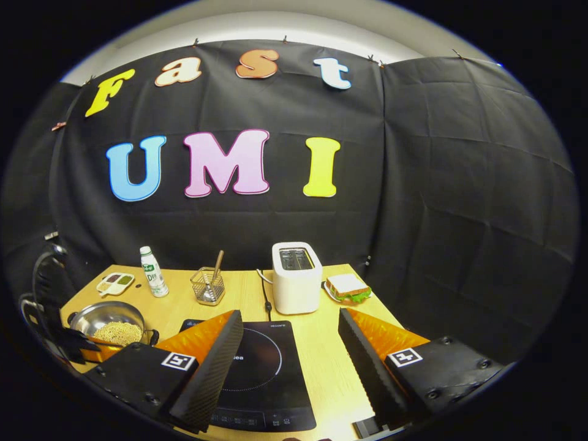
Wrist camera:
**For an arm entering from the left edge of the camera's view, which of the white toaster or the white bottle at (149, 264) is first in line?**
the white bottle

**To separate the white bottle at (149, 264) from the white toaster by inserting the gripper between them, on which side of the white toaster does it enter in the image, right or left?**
left

